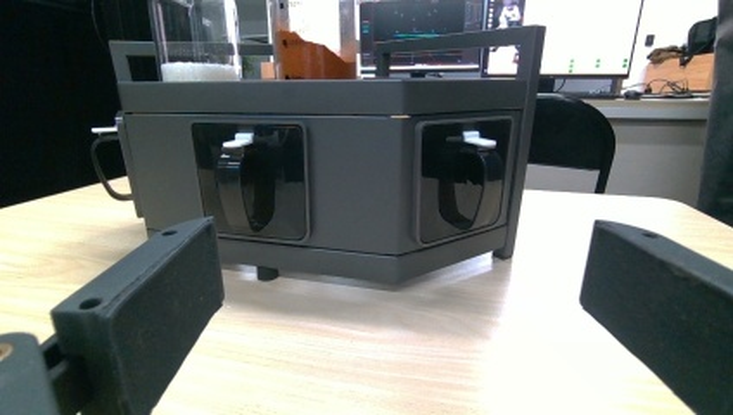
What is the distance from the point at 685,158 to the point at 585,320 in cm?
160.2

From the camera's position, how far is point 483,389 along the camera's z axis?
13.6 cm

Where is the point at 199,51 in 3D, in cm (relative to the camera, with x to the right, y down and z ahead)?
(-9.4, -8.9, 21.2)

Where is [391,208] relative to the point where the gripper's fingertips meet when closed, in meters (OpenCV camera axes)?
(0.003, -0.006, 0.058)

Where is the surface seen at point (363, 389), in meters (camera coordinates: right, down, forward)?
(-0.001, 0.066, 0.136)

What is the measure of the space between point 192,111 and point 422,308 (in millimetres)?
157

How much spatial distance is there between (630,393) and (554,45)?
1864mm

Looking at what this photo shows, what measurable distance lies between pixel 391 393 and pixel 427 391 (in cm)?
1.3

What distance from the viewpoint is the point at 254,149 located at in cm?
17.4

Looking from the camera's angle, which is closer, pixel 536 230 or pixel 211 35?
pixel 211 35

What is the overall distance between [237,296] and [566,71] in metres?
1.87

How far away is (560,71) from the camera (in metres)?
1.67

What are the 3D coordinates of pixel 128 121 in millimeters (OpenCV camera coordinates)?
(-136, -49, 215)

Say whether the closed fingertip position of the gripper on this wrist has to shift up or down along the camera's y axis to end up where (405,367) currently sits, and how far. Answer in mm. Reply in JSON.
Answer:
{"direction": "down", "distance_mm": 56}

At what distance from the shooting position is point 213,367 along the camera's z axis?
0.481 ft

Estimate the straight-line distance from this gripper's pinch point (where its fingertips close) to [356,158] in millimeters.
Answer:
65

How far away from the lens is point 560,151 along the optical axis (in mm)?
863

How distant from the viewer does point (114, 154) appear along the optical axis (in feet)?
4.80

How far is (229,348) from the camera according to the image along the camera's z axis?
158 mm

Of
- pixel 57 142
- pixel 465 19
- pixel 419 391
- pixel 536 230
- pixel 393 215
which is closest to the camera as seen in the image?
pixel 419 391

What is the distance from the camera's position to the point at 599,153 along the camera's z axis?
0.80m

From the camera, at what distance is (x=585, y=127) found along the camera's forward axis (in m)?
0.82

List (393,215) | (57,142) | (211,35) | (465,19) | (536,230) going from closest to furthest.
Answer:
(393,215), (211,35), (536,230), (57,142), (465,19)

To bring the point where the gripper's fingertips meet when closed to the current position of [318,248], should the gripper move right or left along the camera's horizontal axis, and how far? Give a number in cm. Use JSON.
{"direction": "left", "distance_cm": 3.3}

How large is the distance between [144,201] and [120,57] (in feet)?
0.60

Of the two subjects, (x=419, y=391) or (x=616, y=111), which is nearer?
(x=419, y=391)

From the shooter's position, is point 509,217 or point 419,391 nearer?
point 419,391
